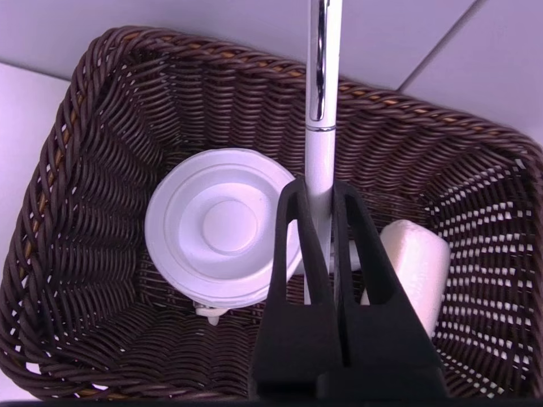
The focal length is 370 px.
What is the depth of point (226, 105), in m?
0.259
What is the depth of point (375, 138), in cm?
26.2
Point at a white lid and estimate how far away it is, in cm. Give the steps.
Location: (214, 201)
Endpoints: (195, 301), (230, 149)
Size in pixels = √((230 − 195)² + (301 − 149)²) = 156 px
True size ≈ 10.5 cm
Distance from the camera = focal length × true size / size in pixels = 370 × 10.5 / 156 = 24.9 cm
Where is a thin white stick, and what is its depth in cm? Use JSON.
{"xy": [324, 30], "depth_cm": 10.1}
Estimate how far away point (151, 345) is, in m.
0.218
